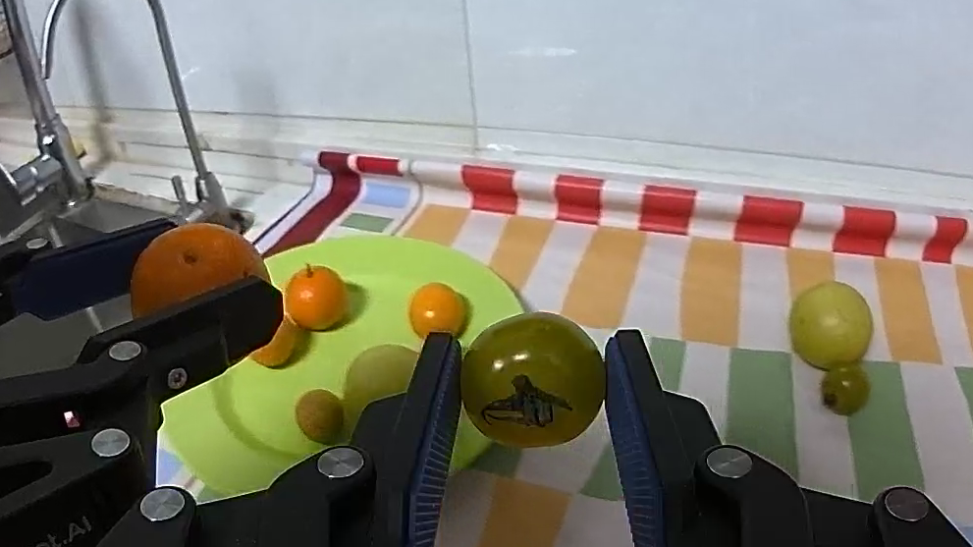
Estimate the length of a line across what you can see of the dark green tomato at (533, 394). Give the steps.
True span: about 2.8 cm
Endpoints: (533, 312), (533, 448)
Span in pixels = 448 - 312 = 136 px
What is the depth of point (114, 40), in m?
0.552
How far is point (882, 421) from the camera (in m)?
0.272
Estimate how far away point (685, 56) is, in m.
0.398
